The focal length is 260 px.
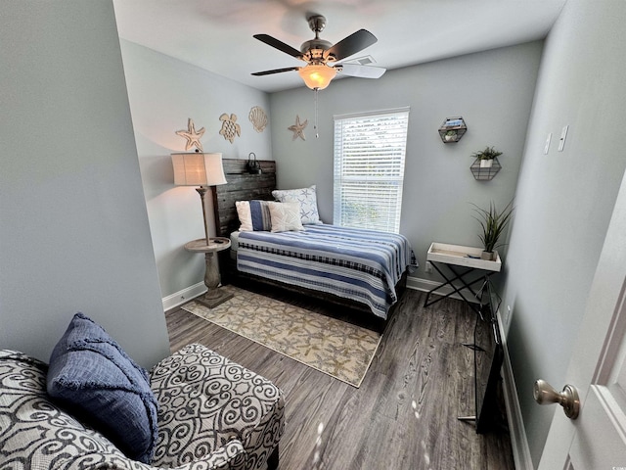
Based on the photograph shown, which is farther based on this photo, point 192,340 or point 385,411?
point 192,340

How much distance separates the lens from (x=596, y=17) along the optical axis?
3.90 feet

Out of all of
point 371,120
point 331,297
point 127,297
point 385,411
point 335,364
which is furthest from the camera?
point 371,120

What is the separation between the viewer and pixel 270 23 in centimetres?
199

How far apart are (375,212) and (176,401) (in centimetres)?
287

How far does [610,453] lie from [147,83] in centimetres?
340

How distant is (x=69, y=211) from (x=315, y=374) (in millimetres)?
1718

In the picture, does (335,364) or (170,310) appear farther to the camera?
(170,310)

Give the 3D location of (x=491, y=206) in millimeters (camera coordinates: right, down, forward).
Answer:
(1876, -303, 2717)

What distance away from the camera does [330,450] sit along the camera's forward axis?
4.49 feet

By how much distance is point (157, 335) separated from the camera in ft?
4.82

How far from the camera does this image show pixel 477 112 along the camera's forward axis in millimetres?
2621

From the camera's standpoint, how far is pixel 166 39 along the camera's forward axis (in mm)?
2246

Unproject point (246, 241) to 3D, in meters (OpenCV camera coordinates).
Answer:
(-0.77, 0.07, 3.03)

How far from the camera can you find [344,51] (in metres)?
1.82

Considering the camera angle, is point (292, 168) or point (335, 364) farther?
point (292, 168)

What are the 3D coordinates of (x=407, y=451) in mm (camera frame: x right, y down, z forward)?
(497, 1140, 1360)

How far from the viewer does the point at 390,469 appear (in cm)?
128

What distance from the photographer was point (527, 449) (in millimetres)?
1211

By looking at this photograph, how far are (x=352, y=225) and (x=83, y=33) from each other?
10.00 feet

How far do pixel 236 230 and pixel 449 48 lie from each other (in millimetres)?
2997

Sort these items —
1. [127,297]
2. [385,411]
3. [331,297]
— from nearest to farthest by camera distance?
[127,297]
[385,411]
[331,297]

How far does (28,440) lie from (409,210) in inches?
127
